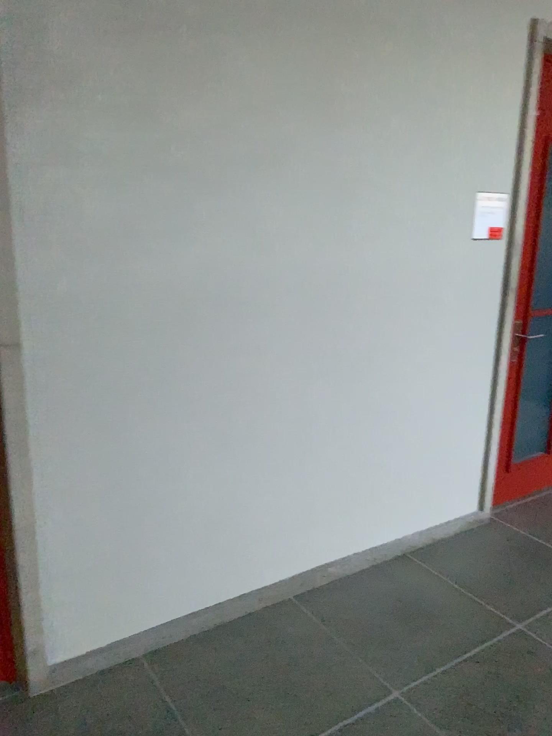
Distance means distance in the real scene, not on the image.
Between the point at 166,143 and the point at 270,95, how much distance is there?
436 millimetres

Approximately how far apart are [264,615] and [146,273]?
1457 millimetres

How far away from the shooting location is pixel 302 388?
2486mm

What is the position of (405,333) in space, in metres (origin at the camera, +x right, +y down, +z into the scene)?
(0.59, -0.12, 2.75)

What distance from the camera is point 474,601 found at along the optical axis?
8.54ft

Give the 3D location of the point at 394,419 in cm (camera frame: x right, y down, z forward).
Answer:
(55, 28, 283)

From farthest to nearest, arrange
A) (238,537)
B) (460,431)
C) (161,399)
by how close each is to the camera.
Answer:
(460,431), (238,537), (161,399)

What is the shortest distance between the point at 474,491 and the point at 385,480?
2.33ft

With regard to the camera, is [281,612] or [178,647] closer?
[178,647]

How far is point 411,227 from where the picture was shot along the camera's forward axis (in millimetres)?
2635

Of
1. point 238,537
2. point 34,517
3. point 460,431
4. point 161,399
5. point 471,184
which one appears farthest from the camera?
point 460,431

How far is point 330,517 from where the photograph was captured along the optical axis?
2732mm

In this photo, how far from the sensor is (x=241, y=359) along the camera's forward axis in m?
2.30

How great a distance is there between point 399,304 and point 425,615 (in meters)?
1.30

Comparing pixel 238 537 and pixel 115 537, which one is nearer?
pixel 115 537

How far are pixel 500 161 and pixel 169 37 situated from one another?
5.56 ft

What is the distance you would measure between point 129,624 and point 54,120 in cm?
173

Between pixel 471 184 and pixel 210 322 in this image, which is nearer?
pixel 210 322

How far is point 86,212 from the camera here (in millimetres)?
1861

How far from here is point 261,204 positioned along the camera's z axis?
86.7 inches

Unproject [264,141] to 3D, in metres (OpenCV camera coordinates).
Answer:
(-0.04, -0.77, 2.15)

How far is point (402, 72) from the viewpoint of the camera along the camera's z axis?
2424 millimetres

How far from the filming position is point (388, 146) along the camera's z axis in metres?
2.46
